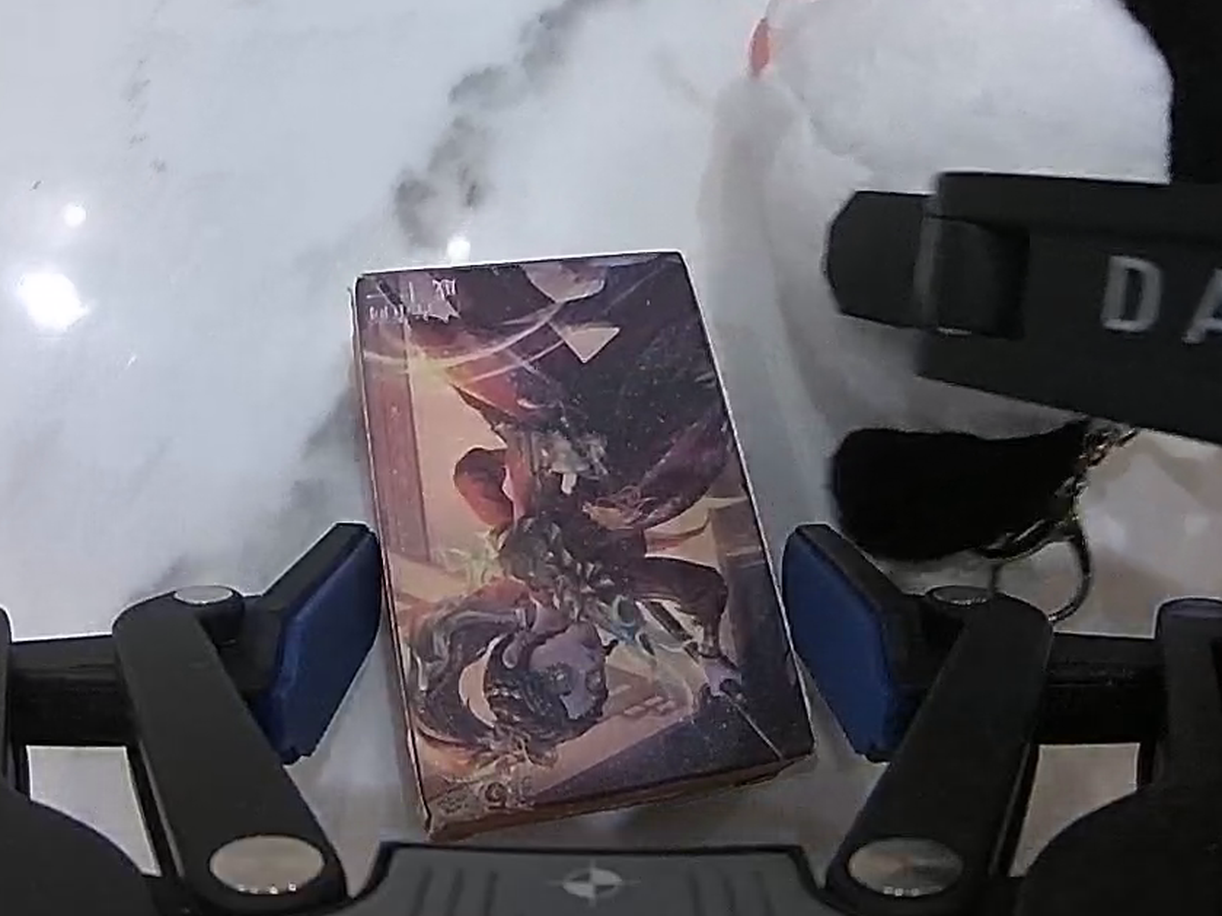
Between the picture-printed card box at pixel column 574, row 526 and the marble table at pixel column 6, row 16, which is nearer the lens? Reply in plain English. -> Of the marble table at pixel column 6, row 16 and the picture-printed card box at pixel column 574, row 526, the lower depth value goes to the picture-printed card box.
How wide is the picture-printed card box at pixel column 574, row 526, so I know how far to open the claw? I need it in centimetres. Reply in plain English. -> The span of the picture-printed card box at pixel column 574, row 526 from edge to edge is 5.0 centimeters.
